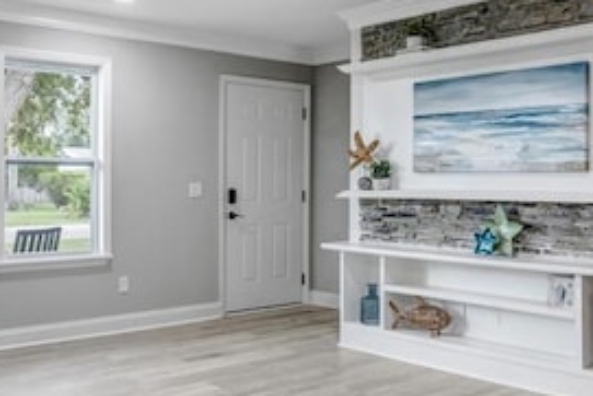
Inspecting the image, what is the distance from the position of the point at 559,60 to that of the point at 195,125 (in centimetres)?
315

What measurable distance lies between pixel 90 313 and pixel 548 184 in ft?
11.5

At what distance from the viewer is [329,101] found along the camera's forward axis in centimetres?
726

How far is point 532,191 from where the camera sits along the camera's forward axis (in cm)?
458

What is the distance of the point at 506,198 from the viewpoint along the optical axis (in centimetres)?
463

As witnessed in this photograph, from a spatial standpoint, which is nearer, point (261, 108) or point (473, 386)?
point (473, 386)

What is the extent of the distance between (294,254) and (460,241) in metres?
2.51

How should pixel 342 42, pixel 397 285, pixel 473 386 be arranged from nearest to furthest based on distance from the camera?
pixel 473 386
pixel 397 285
pixel 342 42

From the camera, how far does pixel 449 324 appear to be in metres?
5.07

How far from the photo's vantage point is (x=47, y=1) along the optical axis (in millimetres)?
5390

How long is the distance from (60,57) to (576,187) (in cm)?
377

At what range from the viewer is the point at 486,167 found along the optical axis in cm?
488

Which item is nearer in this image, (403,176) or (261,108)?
(403,176)

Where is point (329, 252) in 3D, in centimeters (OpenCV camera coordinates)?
(31, 52, 729)

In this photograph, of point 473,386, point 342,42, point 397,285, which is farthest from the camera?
point 342,42

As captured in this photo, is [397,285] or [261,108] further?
[261,108]

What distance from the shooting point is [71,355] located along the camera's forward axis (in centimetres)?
521

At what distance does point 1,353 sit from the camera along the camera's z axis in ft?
17.2

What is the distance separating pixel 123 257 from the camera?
240 inches

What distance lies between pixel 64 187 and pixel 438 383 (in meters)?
3.17

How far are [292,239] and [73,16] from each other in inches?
114

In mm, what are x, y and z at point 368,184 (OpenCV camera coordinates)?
(528, -97, 5594)

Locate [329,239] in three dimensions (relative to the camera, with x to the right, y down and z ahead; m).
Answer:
(0.31, 0.39, 7.26)
